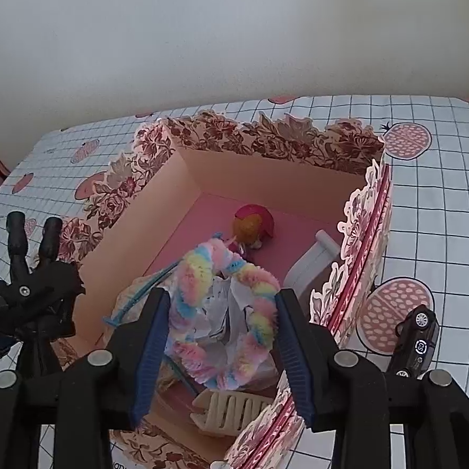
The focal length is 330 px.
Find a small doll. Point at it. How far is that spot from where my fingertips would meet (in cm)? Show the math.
Where the fingertips would meet: pixel (219, 302), depth ≈ 12.9 cm
Small doll: pixel (252, 227), depth ≈ 29.0 cm
Ahead = object depth − fingertip depth = 29.0 − 12.9 = 16.1 cm
Right of the fingertips ≈ 3.1 cm
Down from the fingertips ≈ -2.3 cm
Distance = √(ahead² + right² + down²) = √(16.1² + 3.1² + (-2.3)²) = 16.6 cm
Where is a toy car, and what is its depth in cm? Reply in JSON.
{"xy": [418, 341], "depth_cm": 17.8}
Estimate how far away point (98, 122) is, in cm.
70.0
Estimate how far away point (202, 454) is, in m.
0.153
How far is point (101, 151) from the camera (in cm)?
59.8
